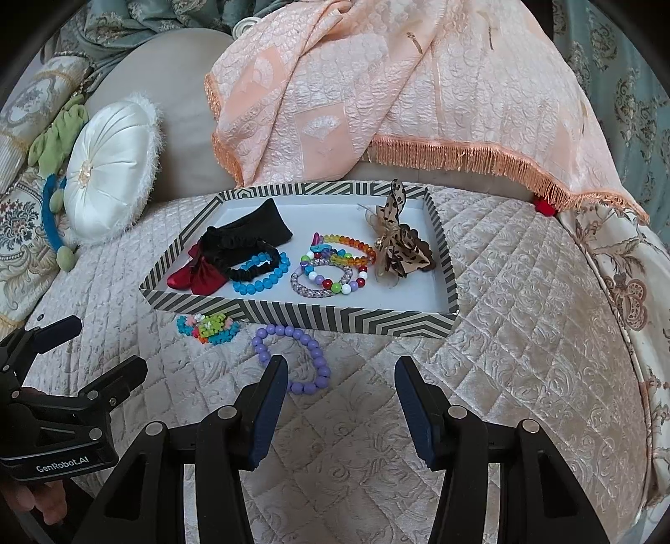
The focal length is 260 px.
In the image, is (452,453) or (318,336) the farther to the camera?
(318,336)

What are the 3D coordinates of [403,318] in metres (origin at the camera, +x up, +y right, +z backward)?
(-0.016, 0.050, -0.193)

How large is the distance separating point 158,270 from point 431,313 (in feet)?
0.99

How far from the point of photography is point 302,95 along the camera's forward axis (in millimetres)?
347

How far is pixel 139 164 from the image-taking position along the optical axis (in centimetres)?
36.3

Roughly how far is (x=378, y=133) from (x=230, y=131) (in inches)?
10.57

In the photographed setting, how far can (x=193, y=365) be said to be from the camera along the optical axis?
8.12 inches

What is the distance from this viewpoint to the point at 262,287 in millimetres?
259

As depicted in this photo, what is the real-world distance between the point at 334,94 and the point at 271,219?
0.855 feet

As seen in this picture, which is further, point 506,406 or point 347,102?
point 347,102

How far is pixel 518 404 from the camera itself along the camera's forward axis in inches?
6.18

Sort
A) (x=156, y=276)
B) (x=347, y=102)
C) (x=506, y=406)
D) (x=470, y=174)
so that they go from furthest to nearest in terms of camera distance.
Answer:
(x=470, y=174), (x=347, y=102), (x=156, y=276), (x=506, y=406)

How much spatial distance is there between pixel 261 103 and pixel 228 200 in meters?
0.19

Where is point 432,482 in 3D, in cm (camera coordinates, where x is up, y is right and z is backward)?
(-12.2, 6.3, -13.0)

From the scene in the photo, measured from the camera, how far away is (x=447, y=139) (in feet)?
1.12

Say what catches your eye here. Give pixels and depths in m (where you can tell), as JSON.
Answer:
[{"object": "leopard bow", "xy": [396, 243], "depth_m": 0.238}, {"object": "striped shallow box", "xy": [335, 320], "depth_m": 0.208}, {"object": "purple bead bracelet", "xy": [293, 360]}, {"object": "multicoloured flower bracelet", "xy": [210, 327]}]

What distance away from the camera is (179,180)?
50.8 cm

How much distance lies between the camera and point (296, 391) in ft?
0.61
